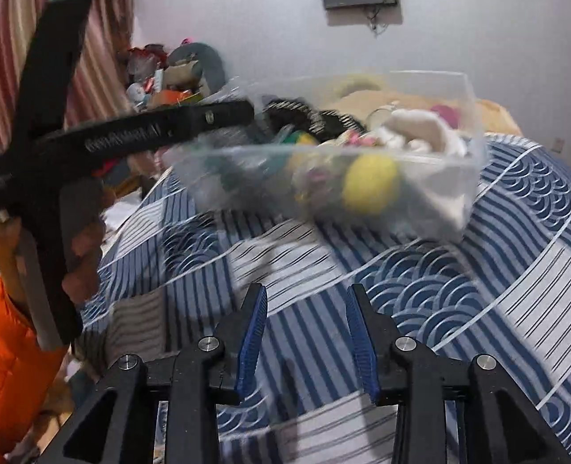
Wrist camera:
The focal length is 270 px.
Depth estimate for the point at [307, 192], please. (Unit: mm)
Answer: 199 millimeters
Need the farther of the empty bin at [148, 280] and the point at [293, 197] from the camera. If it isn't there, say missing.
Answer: missing
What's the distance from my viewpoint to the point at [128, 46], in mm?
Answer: 1500 millimeters
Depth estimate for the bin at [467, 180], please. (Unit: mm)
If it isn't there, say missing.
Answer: 126 millimeters
